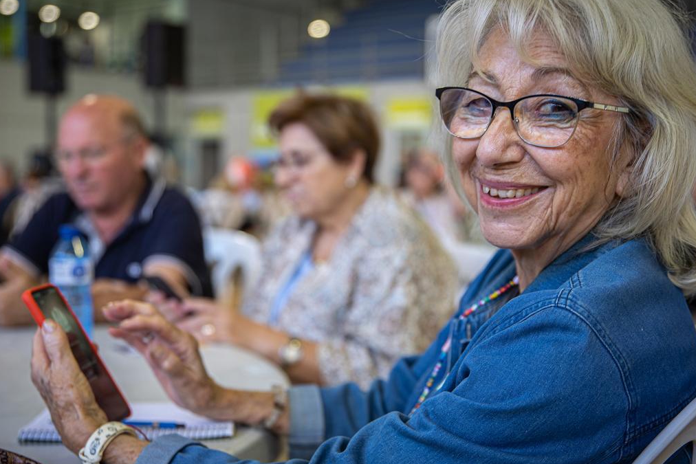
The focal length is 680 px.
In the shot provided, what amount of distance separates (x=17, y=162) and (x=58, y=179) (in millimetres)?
6878

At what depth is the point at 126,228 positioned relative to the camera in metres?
2.43

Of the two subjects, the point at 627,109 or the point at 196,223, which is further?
the point at 196,223

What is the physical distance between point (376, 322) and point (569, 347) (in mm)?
1146

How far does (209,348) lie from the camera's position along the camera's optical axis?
1.81m

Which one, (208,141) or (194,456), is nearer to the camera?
(194,456)

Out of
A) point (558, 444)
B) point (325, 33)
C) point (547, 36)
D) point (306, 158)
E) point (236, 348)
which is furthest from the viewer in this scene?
point (325, 33)

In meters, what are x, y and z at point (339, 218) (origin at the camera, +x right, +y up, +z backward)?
(-0.03, 0.05, -2.29)

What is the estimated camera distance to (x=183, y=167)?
16.5 metres

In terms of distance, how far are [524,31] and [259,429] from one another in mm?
792

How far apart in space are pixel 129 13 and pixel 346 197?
16.1 metres

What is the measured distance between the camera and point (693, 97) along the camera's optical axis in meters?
0.99

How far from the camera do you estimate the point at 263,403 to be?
1239mm

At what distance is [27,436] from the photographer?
1085 millimetres

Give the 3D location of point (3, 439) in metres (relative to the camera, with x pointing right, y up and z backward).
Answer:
(-0.56, -0.34, -1.09)

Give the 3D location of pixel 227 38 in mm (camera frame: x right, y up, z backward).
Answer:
(-3143, 5076, -17848)

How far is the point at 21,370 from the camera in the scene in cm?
151

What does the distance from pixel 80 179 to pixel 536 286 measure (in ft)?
6.21

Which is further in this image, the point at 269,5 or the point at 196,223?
the point at 269,5

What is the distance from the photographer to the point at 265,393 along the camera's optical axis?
1267 millimetres

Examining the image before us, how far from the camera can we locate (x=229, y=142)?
600 inches

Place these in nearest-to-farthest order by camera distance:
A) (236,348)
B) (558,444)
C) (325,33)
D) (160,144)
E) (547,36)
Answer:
(558,444) → (547,36) → (236,348) → (160,144) → (325,33)

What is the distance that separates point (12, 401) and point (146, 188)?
53.5 inches
